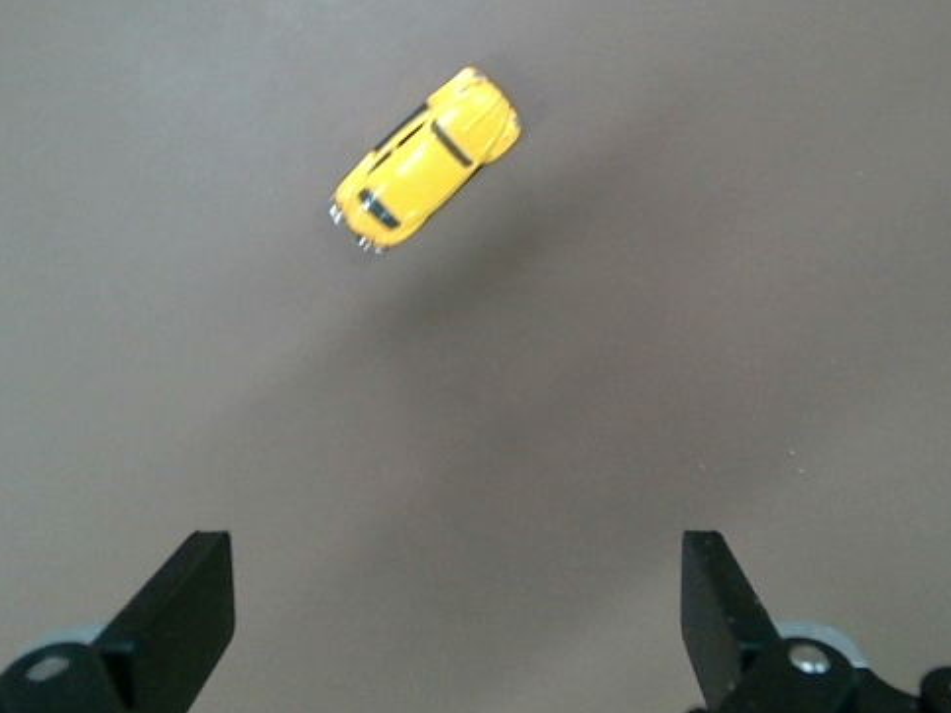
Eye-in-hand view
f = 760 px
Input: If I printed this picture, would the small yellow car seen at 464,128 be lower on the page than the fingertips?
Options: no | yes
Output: no
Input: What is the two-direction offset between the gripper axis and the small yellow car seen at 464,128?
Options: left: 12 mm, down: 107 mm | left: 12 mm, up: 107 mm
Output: left: 12 mm, up: 107 mm
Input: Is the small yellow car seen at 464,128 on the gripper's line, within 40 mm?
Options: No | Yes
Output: No
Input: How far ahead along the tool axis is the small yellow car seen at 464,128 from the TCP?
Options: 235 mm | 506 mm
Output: 235 mm
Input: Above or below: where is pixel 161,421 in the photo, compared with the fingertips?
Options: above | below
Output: above
